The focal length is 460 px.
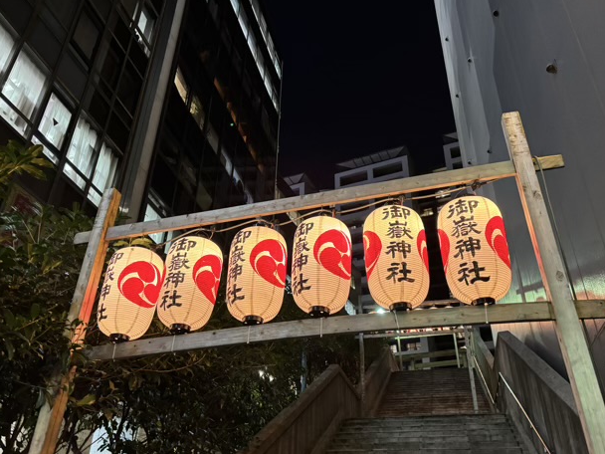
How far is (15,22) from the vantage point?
10.8 meters

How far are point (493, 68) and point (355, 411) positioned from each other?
31.3 feet

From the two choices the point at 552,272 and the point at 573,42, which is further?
the point at 573,42

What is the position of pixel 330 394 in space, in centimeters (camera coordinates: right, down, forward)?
(64, 381, 1051)

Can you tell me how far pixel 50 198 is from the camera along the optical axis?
11216 millimetres

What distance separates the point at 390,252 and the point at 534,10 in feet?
16.0

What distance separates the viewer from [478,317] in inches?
160

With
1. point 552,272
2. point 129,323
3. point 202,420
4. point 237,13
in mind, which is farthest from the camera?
point 237,13

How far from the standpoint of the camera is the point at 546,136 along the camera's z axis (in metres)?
6.85

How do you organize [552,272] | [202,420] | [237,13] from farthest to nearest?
[237,13]
[202,420]
[552,272]

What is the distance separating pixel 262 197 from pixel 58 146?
16299mm

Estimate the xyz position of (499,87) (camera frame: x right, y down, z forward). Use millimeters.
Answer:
(4425, -3147, 10346)

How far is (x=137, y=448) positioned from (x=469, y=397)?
37.3 ft

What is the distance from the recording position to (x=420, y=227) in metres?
4.77

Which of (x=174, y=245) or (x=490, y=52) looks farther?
(x=490, y=52)

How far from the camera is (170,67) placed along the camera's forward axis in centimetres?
1797

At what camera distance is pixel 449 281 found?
14.8 ft

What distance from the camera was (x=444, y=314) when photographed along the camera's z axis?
410 cm

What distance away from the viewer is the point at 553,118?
6384 millimetres

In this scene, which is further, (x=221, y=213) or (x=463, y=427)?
(x=463, y=427)

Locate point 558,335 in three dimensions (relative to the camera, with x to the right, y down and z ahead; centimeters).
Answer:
(209, 88, 376)

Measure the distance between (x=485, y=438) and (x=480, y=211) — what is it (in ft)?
19.7

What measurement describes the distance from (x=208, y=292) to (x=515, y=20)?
707 centimetres
